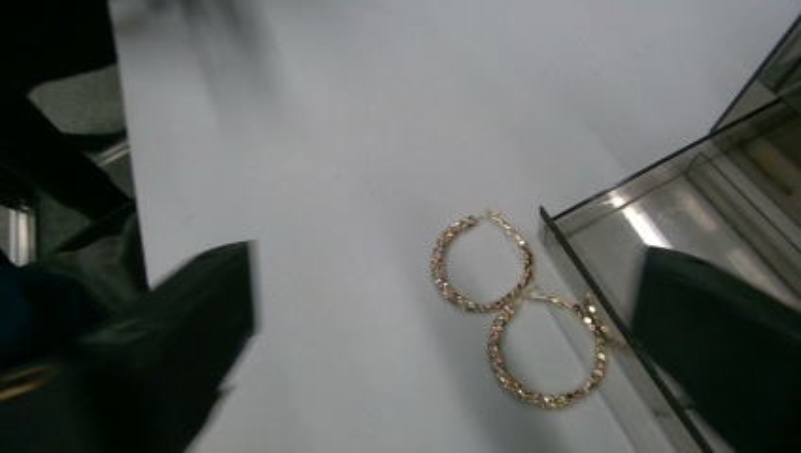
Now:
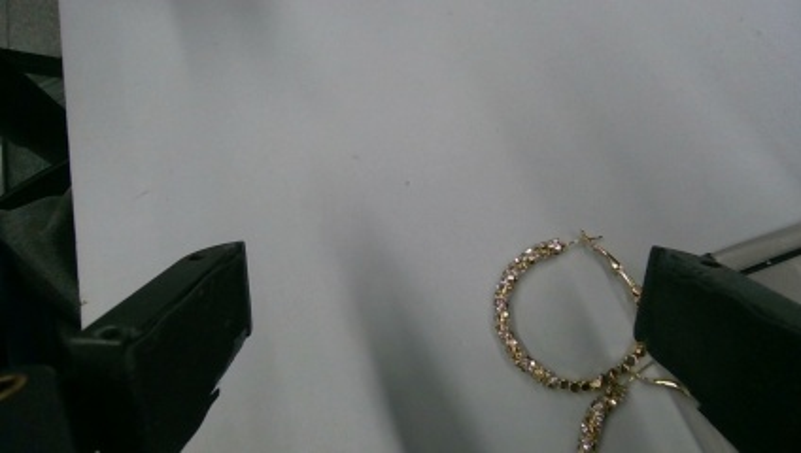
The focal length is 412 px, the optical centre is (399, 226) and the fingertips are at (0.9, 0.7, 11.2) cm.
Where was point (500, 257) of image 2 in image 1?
[435, 232]
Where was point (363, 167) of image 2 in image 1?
[343, 184]
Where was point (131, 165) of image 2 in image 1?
[183, 194]
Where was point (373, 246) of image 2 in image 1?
[351, 235]
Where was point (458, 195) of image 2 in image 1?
[406, 195]
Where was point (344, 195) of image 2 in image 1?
[330, 204]
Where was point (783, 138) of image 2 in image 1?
[612, 138]
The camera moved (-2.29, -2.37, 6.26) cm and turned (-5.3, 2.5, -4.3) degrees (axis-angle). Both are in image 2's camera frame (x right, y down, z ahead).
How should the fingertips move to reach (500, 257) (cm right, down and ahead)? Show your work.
Match in image 1: (435, 232)
Lens distortion: small
Corrected for the turn = (435, 232) rotated by (5.3, -2.5, 4.3) degrees = (418, 196)
Disparity in x = 418 - 500 = -82 px
Pixels from centre = 418 - 399 = 19 px
Depth = (focal length * move right - pixels from centre * move ahead) / disparity = (412 * (-2.29) - 19 * 6.26) / (-82) = (-943.48 - 118.94) / (-82) = -1062.42 / (-82) = 13.0 cm
Right of the camera = (x - centre x) * depth / focal length = (500 - 399) * 13.0 / 412 = 3.2 cm
Down from the camera = (y - centre y) * depth / focal length = (257 - 226) * 13.0 / 412 = 1.0 cm
Offset = (right, down, depth) - fingertips = (3.2, 1.0, 13.0) - (0.9, 0.7, 11.2) = (2.3, 0.3, 1.8) cm
Between the fingers? maybe
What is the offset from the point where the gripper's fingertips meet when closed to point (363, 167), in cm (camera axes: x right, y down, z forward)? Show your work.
Match in image 1: (343, 184)
Lens distortion: small
Corrected for the turn = (343, 184) rotated by (5.3, -2.5, 4.3) degrees = (328, 140)
Disparity in x = 328 - 363 = -35 px
Pixels from centre = 328 - 399 = -71 px
Depth = (focal length * move right - pixels from centre * move ahead) / disparity = (412 * (-2.29) - (-71) * 6.26) / (-35) = (-943.48 - (-444.46)) / (-35) = -499.02 / (-35) = 14.3 cm
Right of the camera = (x - centre x) * depth / focal length = (363 - 399) * 14.3 / 412 = -1.2 cm
Down from the camera = (y - centre y) * depth / focal length = (167 - 226) * 14.3 / 412 = -2.0 cm
Offset = (right, down, depth) - fingertips = (-1.2, -2.0, 14.3) - (0.9, 0.7, 11.2) = (-2.1, -2.7, 3.1) cm
Between the fingers? no
